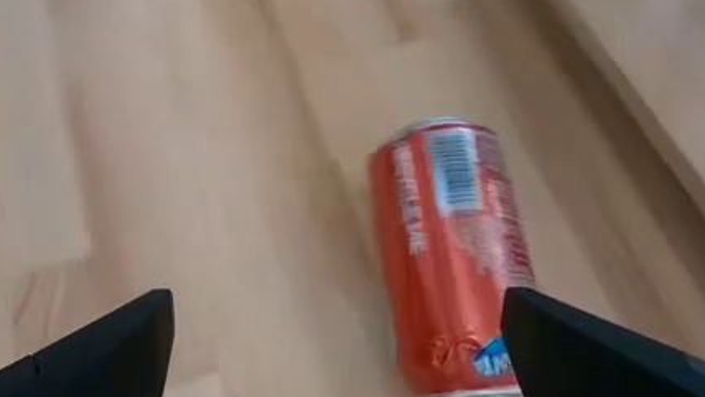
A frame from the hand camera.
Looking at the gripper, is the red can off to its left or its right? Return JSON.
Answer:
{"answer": "right"}
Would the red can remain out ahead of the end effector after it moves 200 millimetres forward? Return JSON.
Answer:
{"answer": false}
